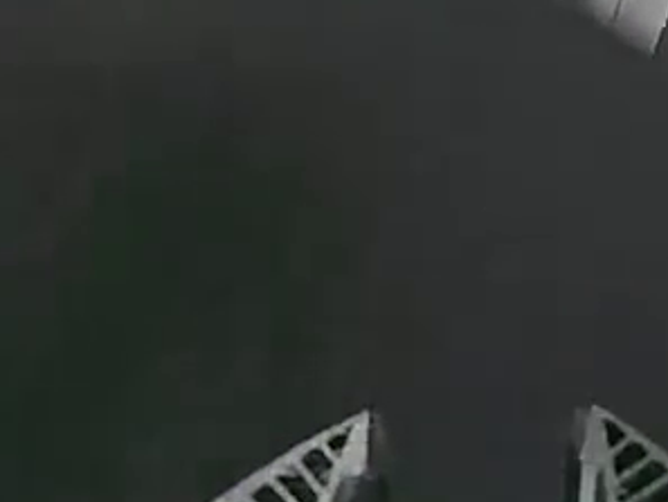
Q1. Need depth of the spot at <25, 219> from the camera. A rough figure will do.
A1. The camera is 37 centimetres from the spot at <25, 219>.

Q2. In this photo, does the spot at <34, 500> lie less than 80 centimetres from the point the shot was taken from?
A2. yes

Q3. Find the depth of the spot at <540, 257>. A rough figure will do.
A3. About 40 centimetres.

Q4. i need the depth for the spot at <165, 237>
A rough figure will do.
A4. 37 centimetres, roughly.

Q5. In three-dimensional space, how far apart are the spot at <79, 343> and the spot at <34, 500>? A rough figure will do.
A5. It's about 5 centimetres.

